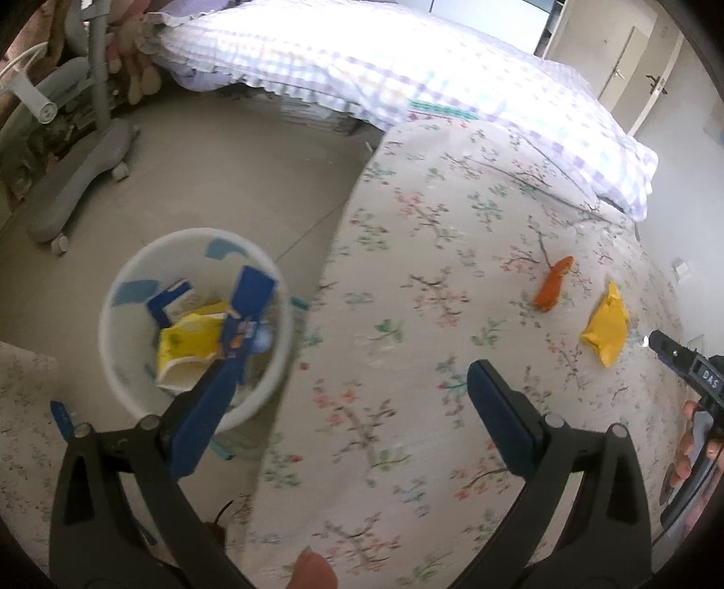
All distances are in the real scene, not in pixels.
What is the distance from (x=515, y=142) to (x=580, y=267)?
0.626ft

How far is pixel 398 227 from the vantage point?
0.253 m

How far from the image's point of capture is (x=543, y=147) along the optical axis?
282mm

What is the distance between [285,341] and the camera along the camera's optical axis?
20.6cm

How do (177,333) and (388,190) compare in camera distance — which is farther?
(388,190)

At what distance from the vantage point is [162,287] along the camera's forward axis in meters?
0.257

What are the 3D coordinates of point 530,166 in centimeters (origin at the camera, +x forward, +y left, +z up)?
(28.7, -23.5, 15.5)

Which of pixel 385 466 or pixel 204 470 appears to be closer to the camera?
pixel 385 466

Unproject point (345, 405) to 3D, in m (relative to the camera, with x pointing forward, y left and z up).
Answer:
(0.179, 0.004, -0.083)

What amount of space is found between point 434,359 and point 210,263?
23.7 centimetres

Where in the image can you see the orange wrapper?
(552, 290)

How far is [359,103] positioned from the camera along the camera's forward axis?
1.440 ft

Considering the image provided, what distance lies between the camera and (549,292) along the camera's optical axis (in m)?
0.224

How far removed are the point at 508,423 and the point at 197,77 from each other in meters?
1.144

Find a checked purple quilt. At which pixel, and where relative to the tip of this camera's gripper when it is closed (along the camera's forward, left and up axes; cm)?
(362,59), offset (26.0, -2.1, 45.1)

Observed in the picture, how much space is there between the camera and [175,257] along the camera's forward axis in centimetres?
24.4

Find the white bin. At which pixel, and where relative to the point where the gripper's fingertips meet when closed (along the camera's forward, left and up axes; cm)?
(131,263), offset (7.6, 21.0, 5.6)

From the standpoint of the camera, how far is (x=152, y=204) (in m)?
0.617

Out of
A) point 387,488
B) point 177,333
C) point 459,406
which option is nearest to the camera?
point 387,488

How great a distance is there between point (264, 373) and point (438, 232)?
0.648 ft
